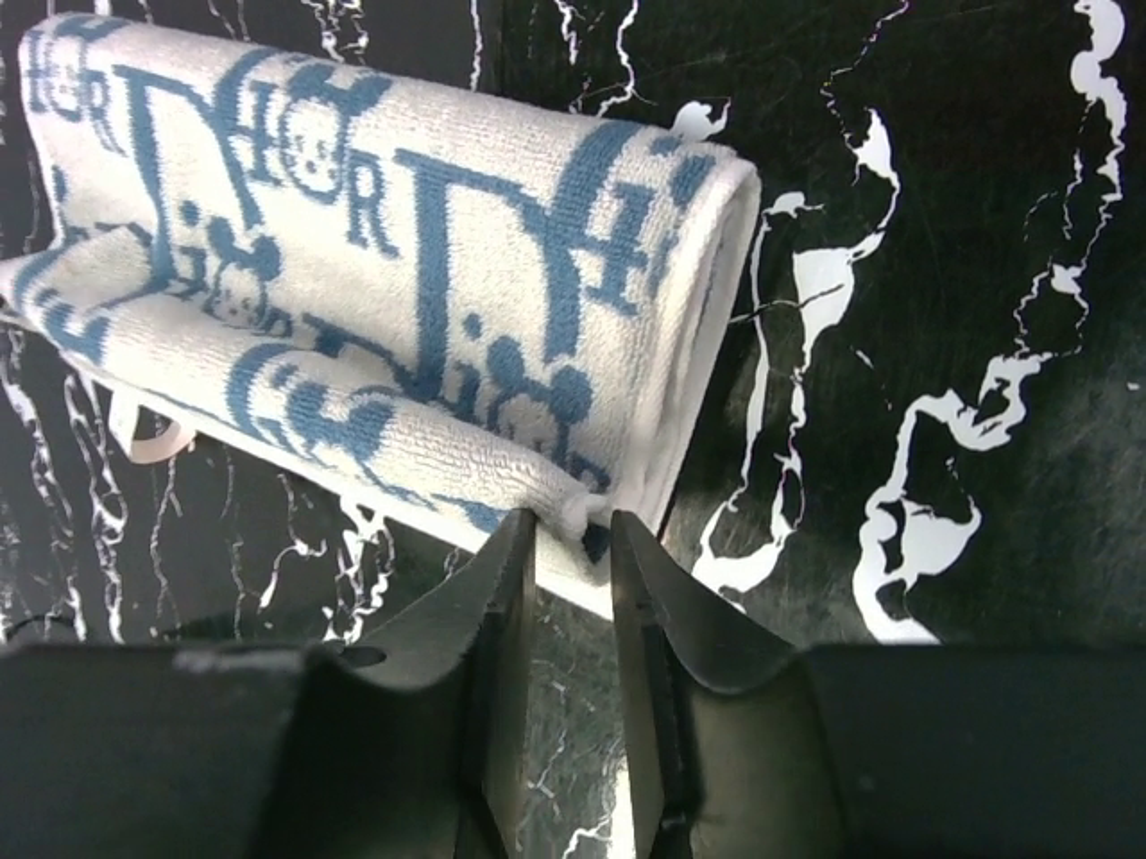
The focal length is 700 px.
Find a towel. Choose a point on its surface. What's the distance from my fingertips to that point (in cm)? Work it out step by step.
Where the fingertips would meet: at (571, 528), depth ≈ 14.9 cm
Towel: at (443, 299), depth ≈ 17.7 cm
Ahead = object depth - fingertip depth = 17.7 - 14.9 = 2.8 cm
Right of the fingertips ≈ -3.3 cm
Down from the fingertips ≈ -5.4 cm
Total distance = √(ahead² + right² + down²) = √(2.8² + (-3.3)² + (-5.4)²) = 6.9 cm
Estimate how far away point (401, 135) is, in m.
0.165
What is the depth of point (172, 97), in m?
0.199
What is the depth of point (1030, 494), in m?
0.145
